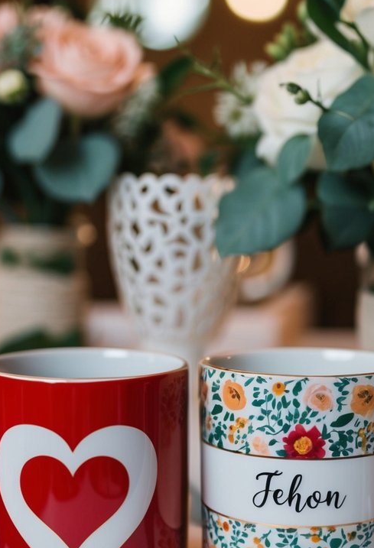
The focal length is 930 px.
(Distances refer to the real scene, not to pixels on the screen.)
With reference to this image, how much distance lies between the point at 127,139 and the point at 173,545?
0.53 metres

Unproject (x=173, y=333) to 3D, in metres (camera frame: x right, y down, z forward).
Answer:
(-0.01, 0.05, 0.80)

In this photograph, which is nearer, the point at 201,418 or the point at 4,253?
the point at 201,418

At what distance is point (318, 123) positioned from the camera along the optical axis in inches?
23.0

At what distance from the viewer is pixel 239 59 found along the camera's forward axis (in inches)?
96.9

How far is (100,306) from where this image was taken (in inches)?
59.9

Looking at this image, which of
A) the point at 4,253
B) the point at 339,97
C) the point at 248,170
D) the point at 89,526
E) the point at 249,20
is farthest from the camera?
the point at 249,20

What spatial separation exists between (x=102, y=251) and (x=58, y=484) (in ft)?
6.07

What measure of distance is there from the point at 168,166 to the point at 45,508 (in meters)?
0.53

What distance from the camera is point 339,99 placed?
0.59 metres

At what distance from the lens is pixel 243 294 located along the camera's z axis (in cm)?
130

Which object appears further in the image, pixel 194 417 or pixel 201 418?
pixel 194 417

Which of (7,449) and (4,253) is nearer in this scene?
(7,449)

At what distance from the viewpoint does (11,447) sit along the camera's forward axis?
1.59 feet

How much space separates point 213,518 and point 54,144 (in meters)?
0.51

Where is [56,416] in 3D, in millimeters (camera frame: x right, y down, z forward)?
(-66, 72, 472)

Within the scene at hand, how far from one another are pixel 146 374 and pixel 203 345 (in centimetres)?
33

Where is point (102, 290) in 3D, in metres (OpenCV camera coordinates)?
(-0.22, 0.04, 2.38)

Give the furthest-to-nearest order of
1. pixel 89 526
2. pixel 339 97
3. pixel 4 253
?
1. pixel 4 253
2. pixel 339 97
3. pixel 89 526

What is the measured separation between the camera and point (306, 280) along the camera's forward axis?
7.82ft

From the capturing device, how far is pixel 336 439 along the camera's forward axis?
475 millimetres

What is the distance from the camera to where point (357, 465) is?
1.57 ft

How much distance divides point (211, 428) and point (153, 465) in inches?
1.6
